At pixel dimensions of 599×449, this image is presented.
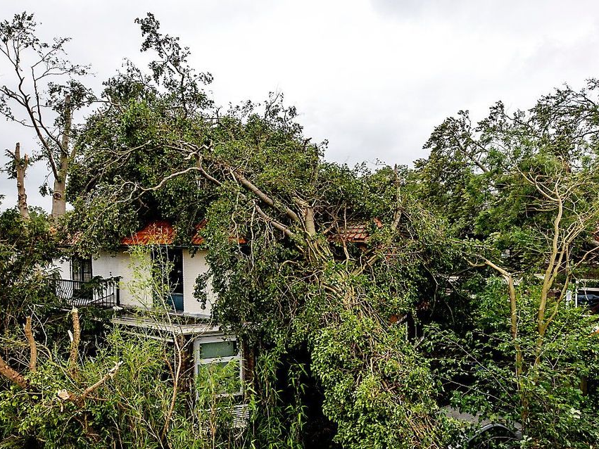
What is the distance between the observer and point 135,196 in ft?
31.7

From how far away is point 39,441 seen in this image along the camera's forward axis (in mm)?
7156

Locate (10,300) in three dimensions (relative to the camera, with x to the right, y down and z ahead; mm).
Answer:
(-6125, 1606, 8578)

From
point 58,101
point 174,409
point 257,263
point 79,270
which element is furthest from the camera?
point 58,101

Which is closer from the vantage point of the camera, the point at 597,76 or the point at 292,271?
the point at 292,271

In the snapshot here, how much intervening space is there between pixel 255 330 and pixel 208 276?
1.52 m

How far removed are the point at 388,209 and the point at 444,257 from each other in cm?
161

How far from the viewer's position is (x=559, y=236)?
8.42m

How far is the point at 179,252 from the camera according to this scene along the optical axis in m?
10.7

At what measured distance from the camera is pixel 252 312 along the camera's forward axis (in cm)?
817

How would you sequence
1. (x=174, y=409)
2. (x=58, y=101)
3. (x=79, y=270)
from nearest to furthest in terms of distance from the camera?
(x=174, y=409)
(x=79, y=270)
(x=58, y=101)

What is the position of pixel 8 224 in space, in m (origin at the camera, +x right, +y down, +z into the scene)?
(-6.26, -0.01, 8.70)

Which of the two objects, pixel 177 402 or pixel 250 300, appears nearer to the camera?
pixel 177 402

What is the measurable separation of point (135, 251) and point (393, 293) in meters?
5.01

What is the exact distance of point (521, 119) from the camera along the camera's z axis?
46.0 ft

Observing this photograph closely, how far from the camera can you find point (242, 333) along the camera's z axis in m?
8.23

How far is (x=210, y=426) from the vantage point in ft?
21.0

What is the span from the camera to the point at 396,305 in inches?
293

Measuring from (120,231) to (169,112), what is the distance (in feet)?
11.0

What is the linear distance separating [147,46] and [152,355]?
385 inches

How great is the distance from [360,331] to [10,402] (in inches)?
212

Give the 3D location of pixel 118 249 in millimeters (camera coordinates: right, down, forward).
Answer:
(-4794, 662, 10667)
